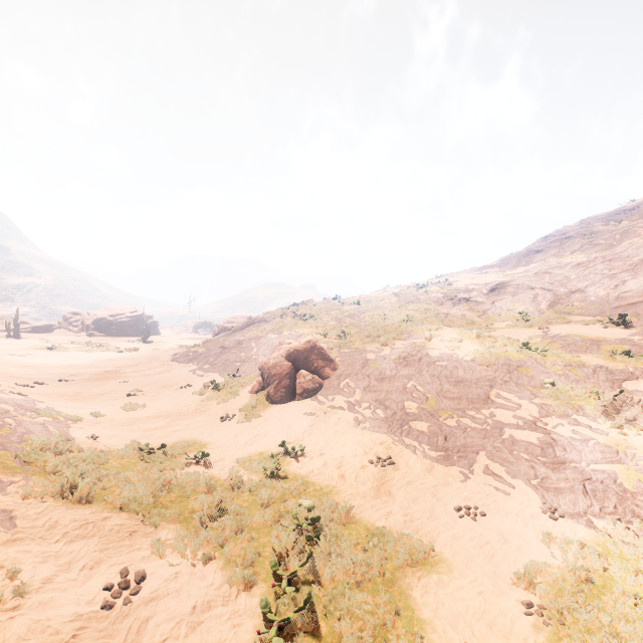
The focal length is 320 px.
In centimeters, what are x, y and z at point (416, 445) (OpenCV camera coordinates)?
(303, 396, 1027)

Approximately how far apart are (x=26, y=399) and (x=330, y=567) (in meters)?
13.0

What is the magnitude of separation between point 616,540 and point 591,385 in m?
5.89

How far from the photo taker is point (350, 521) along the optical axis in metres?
7.08

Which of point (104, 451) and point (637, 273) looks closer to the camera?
point (104, 451)

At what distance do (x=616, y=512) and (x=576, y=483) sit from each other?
0.85 metres

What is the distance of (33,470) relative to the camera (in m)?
6.88

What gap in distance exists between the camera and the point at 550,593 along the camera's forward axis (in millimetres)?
5355

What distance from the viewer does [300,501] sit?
24.9 feet

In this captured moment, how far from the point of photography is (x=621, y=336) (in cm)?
1351

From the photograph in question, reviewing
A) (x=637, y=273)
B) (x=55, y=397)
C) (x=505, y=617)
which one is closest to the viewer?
(x=505, y=617)

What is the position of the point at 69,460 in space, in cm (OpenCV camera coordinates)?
(-606, 335, 774)

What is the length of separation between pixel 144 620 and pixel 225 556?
1.49 metres

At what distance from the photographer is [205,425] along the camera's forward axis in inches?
503

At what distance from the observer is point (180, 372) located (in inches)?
880

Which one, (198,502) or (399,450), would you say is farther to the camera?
(399,450)

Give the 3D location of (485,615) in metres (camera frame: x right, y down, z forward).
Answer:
(2.56, 4.58, 5.01)

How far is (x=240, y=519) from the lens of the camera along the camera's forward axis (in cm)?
686

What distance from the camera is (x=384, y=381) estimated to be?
13.8 m

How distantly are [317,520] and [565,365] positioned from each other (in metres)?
10.6

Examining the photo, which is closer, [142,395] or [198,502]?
[198,502]

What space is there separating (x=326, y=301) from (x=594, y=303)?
19.4m

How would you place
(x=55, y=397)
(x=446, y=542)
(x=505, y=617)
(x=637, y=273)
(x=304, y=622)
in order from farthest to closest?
(x=637, y=273), (x=55, y=397), (x=446, y=542), (x=505, y=617), (x=304, y=622)
